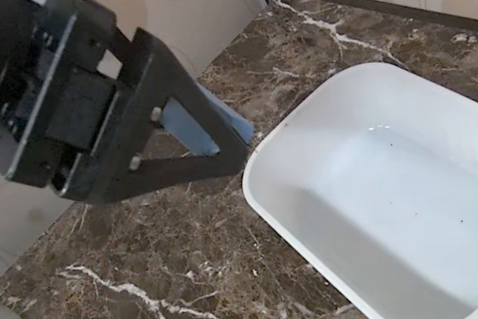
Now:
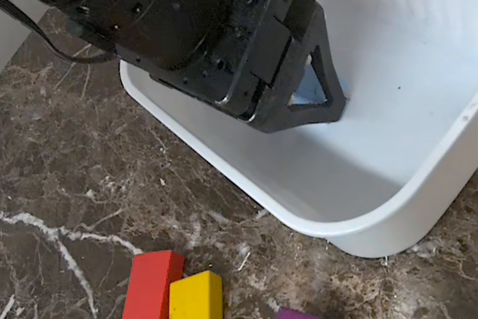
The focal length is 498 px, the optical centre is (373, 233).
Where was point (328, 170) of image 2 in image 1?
[406, 284]
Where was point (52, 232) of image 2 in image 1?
[154, 304]
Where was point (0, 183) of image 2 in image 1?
[108, 255]
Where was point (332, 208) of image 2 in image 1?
[412, 316]
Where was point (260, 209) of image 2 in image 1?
[343, 307]
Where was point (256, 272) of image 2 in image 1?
out of view
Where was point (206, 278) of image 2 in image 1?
out of view
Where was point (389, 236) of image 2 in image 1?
out of view
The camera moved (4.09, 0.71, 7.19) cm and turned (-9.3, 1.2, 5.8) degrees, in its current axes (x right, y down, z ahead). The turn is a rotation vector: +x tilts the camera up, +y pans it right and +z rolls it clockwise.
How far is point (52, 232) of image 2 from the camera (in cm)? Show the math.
Same point in image 1: (154, 304)
Lens distortion: small, but non-square pixels can throw off triangulation
Depth by eye ≈ 38.6 cm
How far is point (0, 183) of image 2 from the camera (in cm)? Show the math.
Same point in image 1: (108, 255)
Lens distortion: small
Without the rotation = (108, 255) rotated by (9.3, -1.2, -5.8) degrees = (94, 201)
Disparity in x = 94 − 0 = 94 px
Pixels from centre = 94 − 373 = -279 px
Depth = (focal length × move right − pixels from centre × move ahead) ÷ disparity = (498 × 4.09 − (-279) × 7.19) ÷ 94 = (2036.82 − (-2006.01)) ÷ 94 = 4042.83 ÷ 94 = 43.0 cm
